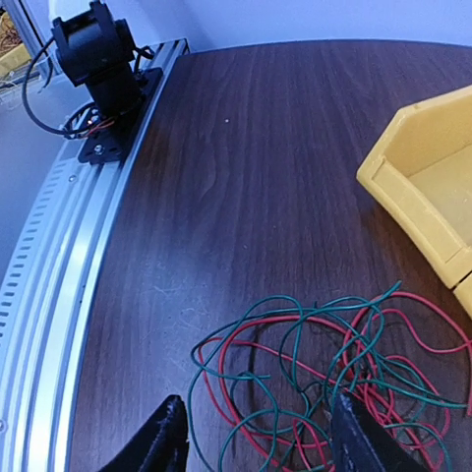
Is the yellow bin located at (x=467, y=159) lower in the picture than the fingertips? No.
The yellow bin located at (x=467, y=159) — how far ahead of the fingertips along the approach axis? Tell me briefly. Something like 230mm.
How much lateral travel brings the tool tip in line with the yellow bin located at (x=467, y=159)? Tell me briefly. About 213mm right, I think.
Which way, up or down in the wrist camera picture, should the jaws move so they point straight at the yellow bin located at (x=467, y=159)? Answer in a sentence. The gripper should go up.
